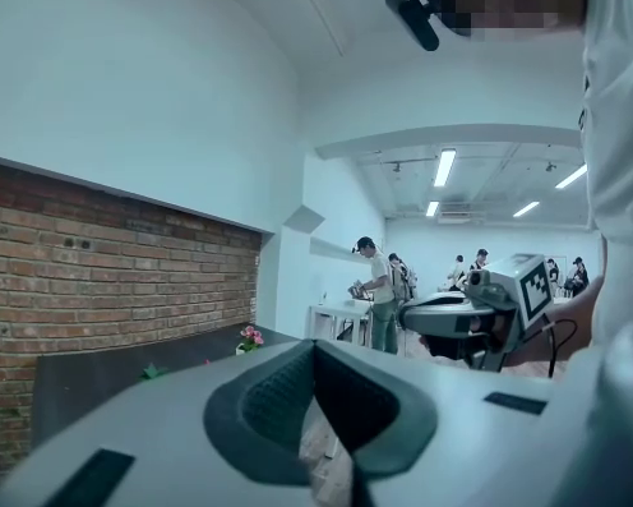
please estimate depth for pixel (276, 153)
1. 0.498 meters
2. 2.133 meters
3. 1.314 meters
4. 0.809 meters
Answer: 3
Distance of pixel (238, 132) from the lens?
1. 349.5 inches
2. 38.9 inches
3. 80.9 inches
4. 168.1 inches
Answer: 2
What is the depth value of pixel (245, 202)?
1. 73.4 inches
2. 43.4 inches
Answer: 2
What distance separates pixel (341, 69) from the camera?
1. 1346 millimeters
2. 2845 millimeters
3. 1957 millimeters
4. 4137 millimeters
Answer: 1
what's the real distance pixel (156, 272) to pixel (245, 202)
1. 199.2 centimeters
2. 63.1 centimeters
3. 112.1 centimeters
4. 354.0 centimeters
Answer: 2
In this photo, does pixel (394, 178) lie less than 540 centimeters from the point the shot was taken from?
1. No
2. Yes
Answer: 2
